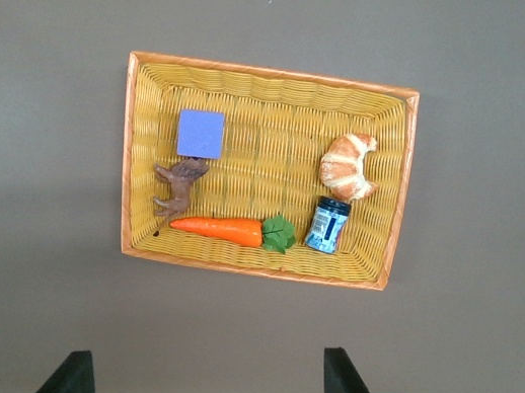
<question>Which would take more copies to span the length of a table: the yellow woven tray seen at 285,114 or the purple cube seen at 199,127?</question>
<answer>the purple cube</answer>
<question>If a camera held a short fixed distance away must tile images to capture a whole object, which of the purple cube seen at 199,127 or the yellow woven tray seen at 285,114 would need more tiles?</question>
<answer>the yellow woven tray</answer>
